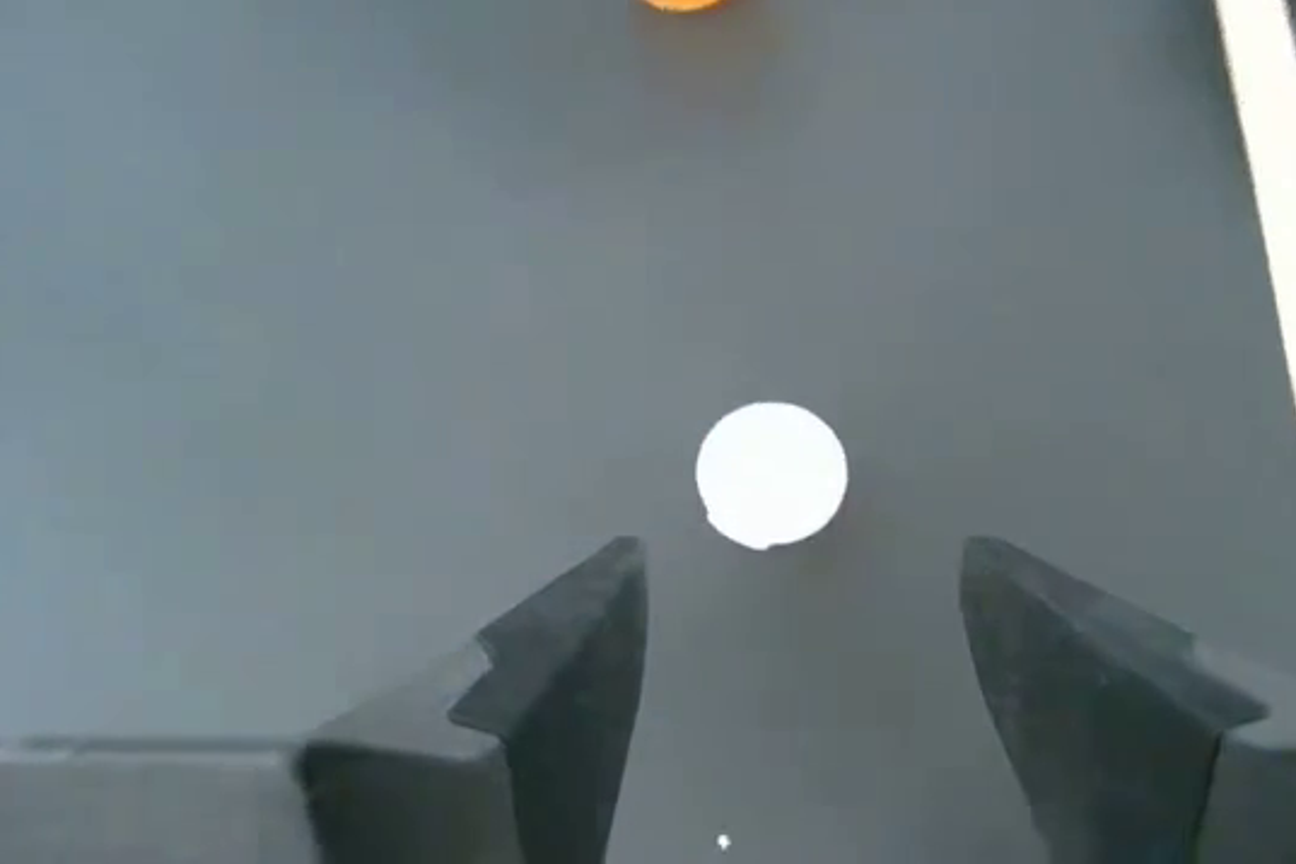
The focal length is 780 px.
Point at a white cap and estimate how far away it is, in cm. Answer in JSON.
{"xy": [773, 474], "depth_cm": 15.0}
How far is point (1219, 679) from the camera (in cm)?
6.4
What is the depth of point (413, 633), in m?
0.21
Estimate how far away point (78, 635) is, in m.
0.22
